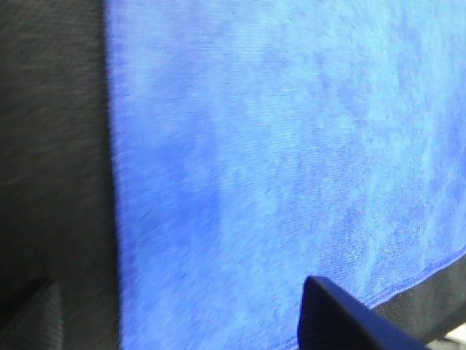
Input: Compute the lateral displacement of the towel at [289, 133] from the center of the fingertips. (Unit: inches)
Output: Right: 1.9 inches
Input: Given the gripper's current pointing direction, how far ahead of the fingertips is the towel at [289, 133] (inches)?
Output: About 3.1 inches
